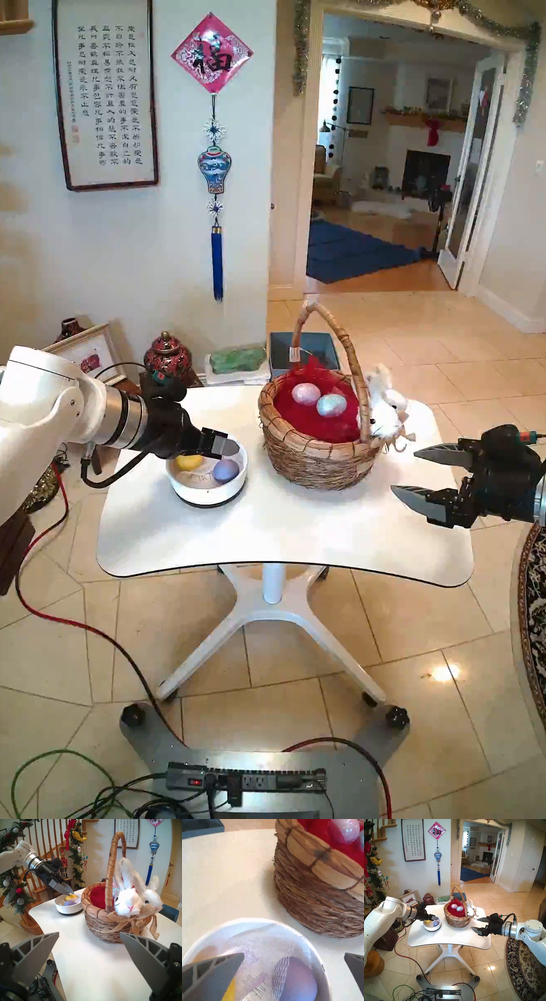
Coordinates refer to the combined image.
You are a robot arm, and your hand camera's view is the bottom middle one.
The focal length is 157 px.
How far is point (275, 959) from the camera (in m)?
0.165
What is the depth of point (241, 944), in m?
0.163
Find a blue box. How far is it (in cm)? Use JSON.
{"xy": [197, 821], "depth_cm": 119.9}
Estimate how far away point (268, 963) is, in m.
0.164
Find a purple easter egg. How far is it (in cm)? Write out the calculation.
Position in the image: (297, 984)
Endpoints: (283, 981), (317, 987)
Apparent size = sqrt((317 - 283)^2 + (987 - 981)^2) = 35 px
Actual size: about 3.4 cm
Depth = focal length * actual size / apparent size = 157 * 3.4 / 35 = 15.3 cm
